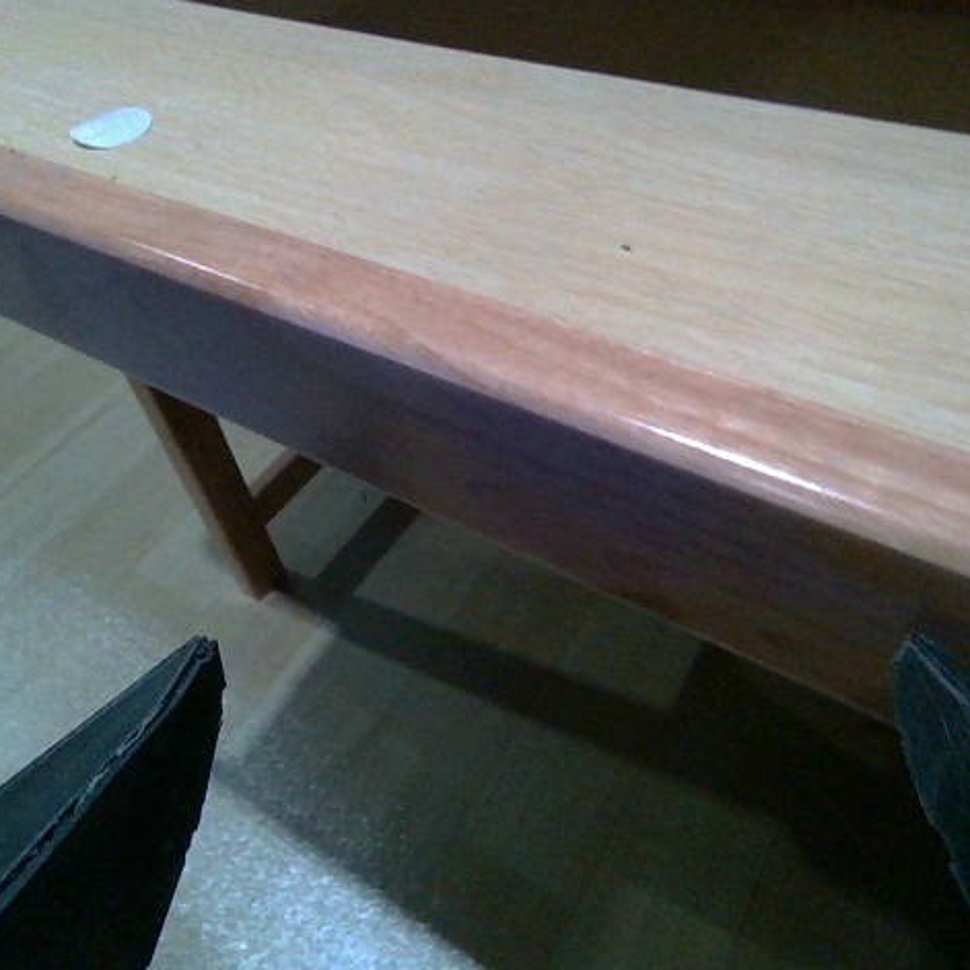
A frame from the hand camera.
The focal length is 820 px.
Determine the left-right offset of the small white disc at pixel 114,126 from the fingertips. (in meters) About 0.121 m to the left.
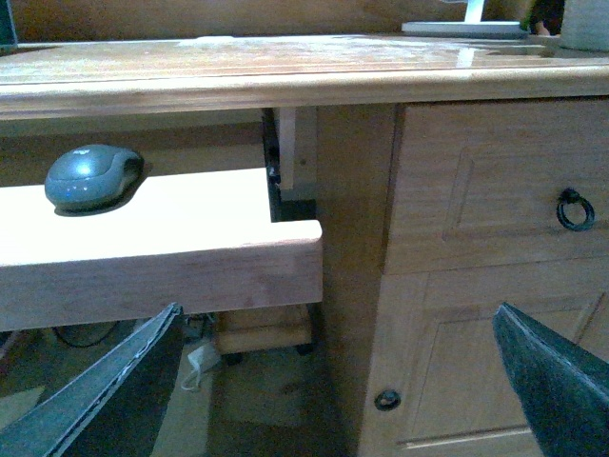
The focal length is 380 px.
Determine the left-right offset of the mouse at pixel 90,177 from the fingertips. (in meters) About 0.158 m to the left.
